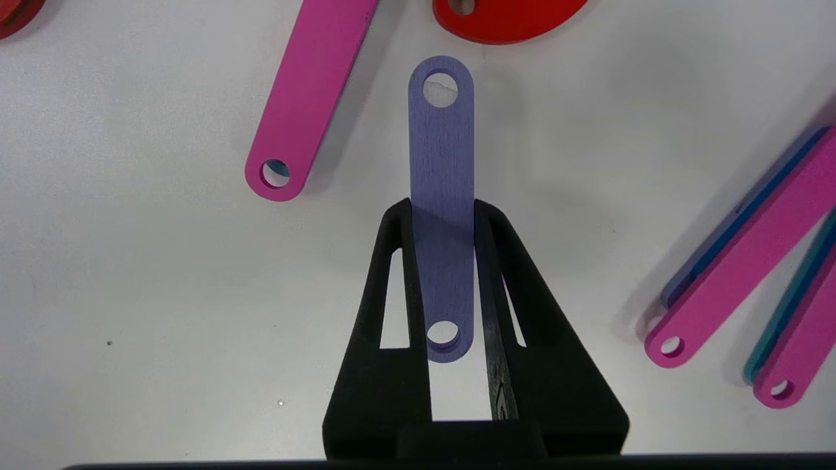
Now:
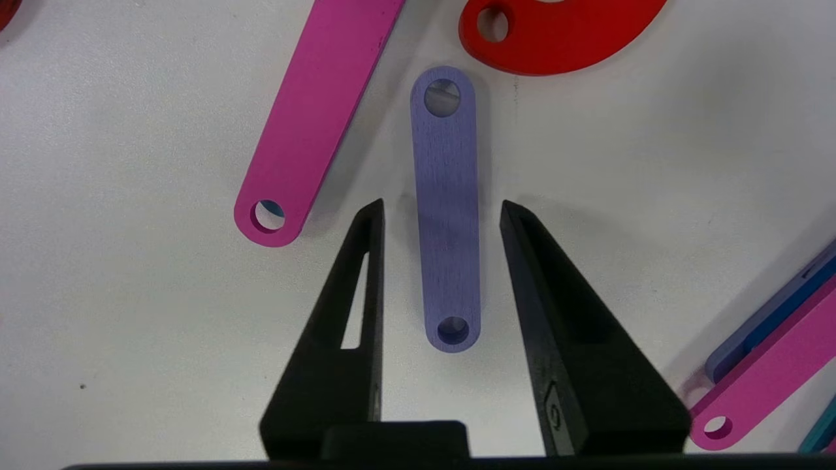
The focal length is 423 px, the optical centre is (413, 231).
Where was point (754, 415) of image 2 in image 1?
[701, 333]
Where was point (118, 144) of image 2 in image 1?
[138, 117]
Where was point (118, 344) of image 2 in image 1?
[142, 300]
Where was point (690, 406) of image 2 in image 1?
[650, 333]
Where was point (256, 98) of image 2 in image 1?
[260, 71]
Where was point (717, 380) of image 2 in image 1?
[670, 306]
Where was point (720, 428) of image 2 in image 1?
[675, 348]
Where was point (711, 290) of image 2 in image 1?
[662, 227]
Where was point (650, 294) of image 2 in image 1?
[610, 233]
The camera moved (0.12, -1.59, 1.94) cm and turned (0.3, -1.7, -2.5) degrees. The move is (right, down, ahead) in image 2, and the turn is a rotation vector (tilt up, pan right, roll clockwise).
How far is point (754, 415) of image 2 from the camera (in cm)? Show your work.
In image 1: (701, 333)
Lens distortion: small
Without the rotation = (701, 333) rotated by (-0.3, 1.7, 2.5) degrees = (715, 351)
Parallax in y = 351 − 415 = -64 px
Pixels from centre = 351 − 231 = 120 px
Depth = (focal length × move down − pixels from centre × move ahead) ÷ parallax = (423 × (-1.59) − 120 × 1.94) ÷ (-64) = (-672.57 − 232.8) ÷ (-64) = -905.37 ÷ (-64) = 14.1 cm
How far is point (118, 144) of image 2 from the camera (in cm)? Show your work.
In image 1: (138, 117)
Lens distortion: small
Without the rotation = (138, 117) rotated by (-0.3, 1.7, 2.5) degrees = (161, 110)
Parallax in x = 161 − 118 = 43 px
Pixels from centre = 161 − 413 = -252 px
Depth = (focal length × move right − pixels from centre × move ahead) ÷ parallax = (423 × 0.12 − (-252) × 1.94) ÷ 43 = (50.76 − (-488.88)) ÷ 43 = 539.64 ÷ 43 = 12.5 cm
